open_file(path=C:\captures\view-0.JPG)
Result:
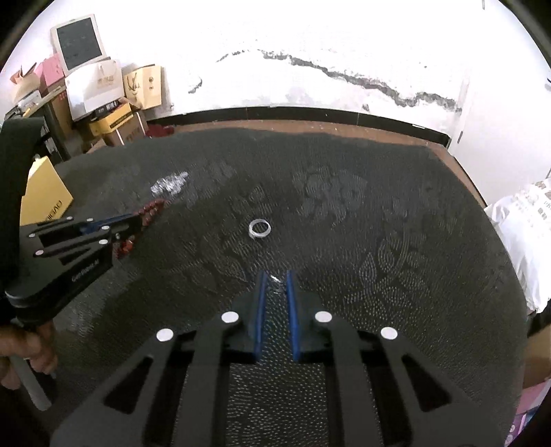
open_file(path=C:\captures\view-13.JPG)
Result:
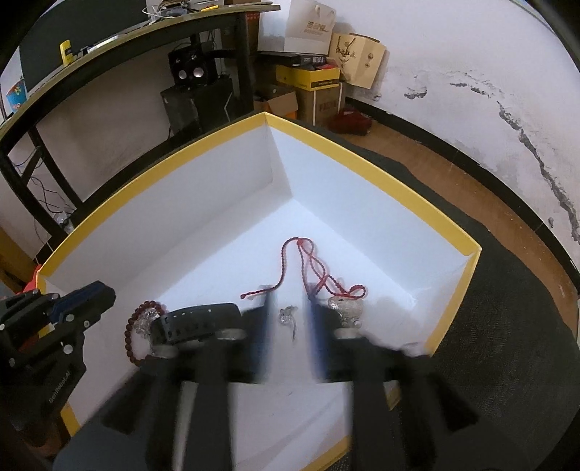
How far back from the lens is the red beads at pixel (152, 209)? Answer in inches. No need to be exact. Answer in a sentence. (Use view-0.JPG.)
The red beads at pixel (152, 209) is at a depth of 9 in.
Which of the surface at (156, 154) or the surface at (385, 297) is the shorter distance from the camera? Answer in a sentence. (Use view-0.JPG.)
Checking the surface at (156, 154) against the surface at (385, 297), the one with less depth is the surface at (385, 297).
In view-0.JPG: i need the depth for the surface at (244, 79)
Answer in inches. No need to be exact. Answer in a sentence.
The surface at (244, 79) is at a depth of 45 in.
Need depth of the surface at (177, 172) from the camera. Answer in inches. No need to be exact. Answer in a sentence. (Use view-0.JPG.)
The camera sees the surface at (177, 172) at a depth of 11 in.
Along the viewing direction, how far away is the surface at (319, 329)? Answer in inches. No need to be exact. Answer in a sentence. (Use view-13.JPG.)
The surface at (319, 329) lies at roughly 3 in from the camera.
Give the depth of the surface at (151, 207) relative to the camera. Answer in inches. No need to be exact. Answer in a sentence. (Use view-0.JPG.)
The surface at (151, 207) sits 9 in from the camera.
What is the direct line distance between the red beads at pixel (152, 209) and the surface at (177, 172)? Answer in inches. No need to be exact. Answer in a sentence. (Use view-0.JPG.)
From the red beads at pixel (152, 209) to the surface at (177, 172) it is 3 in.
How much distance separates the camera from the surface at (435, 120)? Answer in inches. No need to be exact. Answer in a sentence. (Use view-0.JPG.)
The camera sees the surface at (435, 120) at a depth of 43 in.
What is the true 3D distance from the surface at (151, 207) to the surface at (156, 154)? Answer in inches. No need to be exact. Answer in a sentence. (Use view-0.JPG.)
Measured point to point, the surface at (151, 207) and the surface at (156, 154) are 6 in apart.
